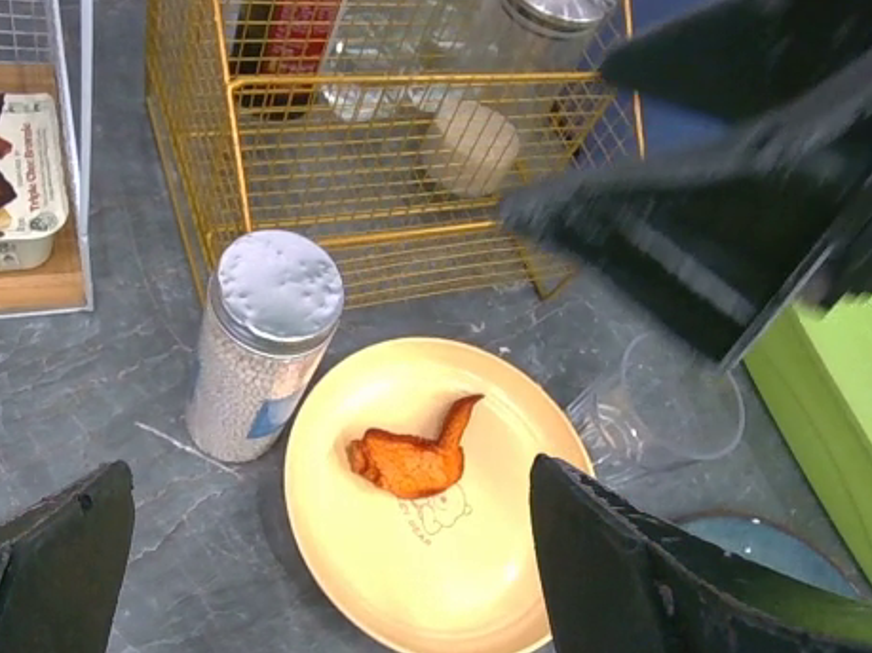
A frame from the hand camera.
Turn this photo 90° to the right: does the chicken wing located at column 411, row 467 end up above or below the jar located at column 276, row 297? below
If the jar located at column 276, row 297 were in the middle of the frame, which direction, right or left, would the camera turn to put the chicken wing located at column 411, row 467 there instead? right
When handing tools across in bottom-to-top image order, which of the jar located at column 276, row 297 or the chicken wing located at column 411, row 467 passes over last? the jar
